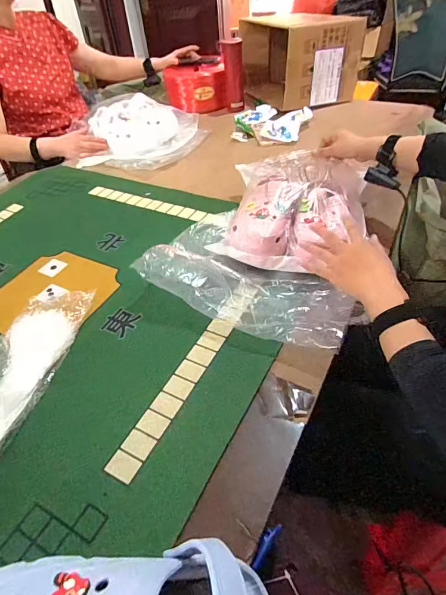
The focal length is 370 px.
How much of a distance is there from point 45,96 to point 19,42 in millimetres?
170

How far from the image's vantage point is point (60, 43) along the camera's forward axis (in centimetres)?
128.7

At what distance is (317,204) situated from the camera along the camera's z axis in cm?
65.6

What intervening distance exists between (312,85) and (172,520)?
130.0 centimetres

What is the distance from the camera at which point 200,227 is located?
76.9 centimetres

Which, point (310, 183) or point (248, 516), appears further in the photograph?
point (310, 183)

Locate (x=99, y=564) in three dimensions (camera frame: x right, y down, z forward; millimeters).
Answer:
(-86, 187, 257)

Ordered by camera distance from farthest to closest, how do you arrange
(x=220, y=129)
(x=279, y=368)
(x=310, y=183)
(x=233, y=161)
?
1. (x=220, y=129)
2. (x=233, y=161)
3. (x=310, y=183)
4. (x=279, y=368)

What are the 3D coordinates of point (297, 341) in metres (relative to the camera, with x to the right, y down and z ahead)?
(0.109, 0.064, 0.538)

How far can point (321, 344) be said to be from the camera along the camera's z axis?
1.730 ft

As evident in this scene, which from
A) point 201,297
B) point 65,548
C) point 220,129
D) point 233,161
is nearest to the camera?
point 65,548

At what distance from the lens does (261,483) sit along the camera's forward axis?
1.405 ft

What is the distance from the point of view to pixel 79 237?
2.714 ft

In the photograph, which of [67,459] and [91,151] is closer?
[67,459]

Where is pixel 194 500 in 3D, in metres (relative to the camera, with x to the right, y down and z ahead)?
(-0.033, 0.233, 0.420)

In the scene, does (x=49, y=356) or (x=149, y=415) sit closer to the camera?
(x=149, y=415)

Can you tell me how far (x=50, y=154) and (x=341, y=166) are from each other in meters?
0.877

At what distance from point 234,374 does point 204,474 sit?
0.144 metres

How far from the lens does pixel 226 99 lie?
132.4cm

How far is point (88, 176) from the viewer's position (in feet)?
3.334

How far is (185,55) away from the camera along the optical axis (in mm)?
1419

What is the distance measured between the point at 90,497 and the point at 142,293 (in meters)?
0.339

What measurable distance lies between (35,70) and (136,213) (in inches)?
30.50
